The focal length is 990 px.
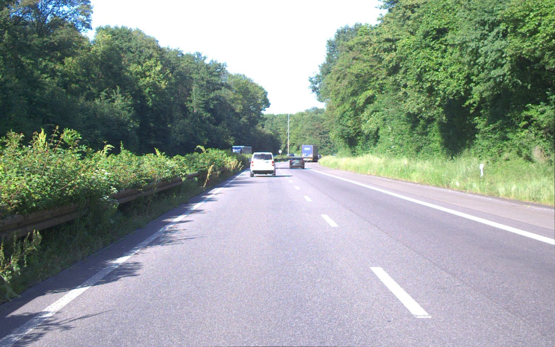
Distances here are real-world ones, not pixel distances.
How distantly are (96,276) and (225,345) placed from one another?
4558mm

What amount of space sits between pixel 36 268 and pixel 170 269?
1755 mm

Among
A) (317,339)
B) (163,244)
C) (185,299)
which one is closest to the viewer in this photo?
(317,339)

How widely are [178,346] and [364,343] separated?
58.6 inches

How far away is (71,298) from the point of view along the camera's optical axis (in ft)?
33.5

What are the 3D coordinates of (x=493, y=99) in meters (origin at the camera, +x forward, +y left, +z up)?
(53.20, -11.71, 3.79)

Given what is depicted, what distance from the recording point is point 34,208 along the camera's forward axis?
12.6 m

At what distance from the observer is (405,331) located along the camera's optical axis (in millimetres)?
8454

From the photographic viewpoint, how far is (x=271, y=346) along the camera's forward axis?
25.8ft

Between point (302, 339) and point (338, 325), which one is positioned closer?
point (302, 339)

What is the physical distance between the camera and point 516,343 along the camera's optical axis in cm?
804

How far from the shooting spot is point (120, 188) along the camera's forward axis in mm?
17355

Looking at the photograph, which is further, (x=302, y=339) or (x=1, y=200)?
(x=1, y=200)

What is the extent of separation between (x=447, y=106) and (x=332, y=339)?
2077 inches

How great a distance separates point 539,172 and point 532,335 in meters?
30.9

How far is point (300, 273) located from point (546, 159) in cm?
2900

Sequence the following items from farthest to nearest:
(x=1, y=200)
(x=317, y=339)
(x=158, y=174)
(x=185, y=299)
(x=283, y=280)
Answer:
1. (x=158, y=174)
2. (x=283, y=280)
3. (x=1, y=200)
4. (x=185, y=299)
5. (x=317, y=339)

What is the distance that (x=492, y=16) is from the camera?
137 feet

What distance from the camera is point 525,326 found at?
883cm

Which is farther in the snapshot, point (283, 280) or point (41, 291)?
point (283, 280)

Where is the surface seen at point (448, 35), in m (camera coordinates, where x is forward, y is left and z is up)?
(52.16, -9.08, 7.05)

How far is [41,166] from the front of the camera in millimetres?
13937

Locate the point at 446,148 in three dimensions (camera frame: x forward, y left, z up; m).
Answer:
(69.59, -12.01, 1.51)
